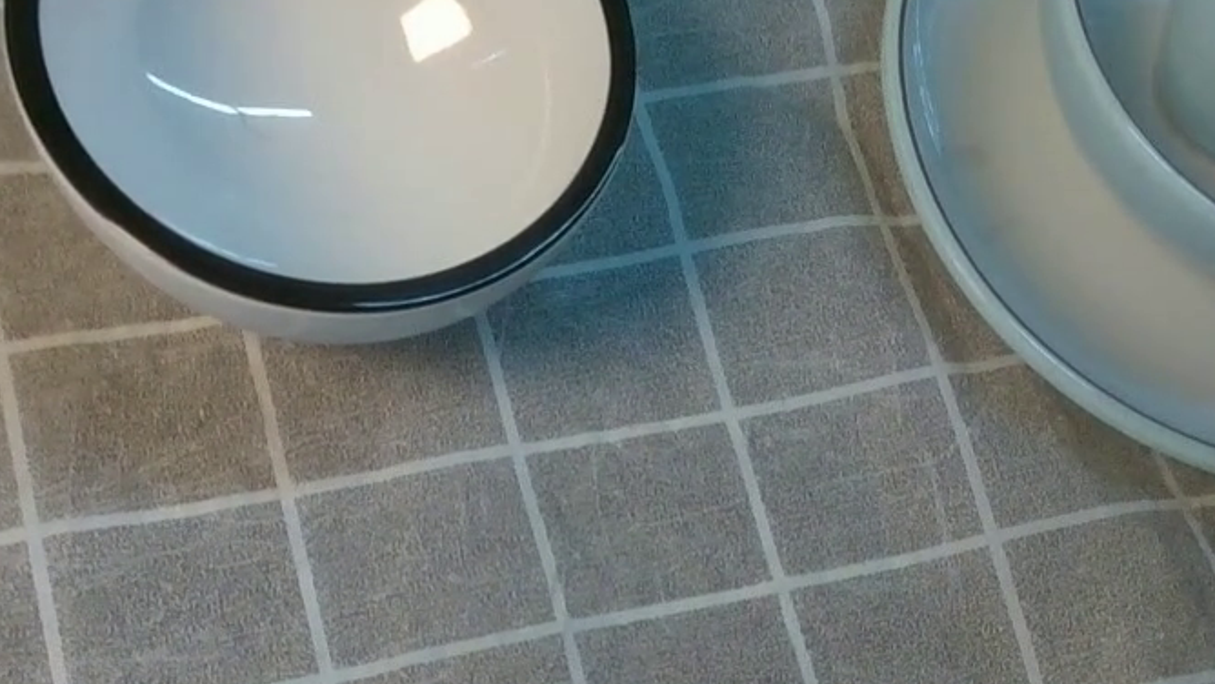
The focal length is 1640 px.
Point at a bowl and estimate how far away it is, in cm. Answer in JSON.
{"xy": [322, 71], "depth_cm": 32.6}
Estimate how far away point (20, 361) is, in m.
0.323
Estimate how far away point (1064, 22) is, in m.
0.335
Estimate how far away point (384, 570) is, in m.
0.325
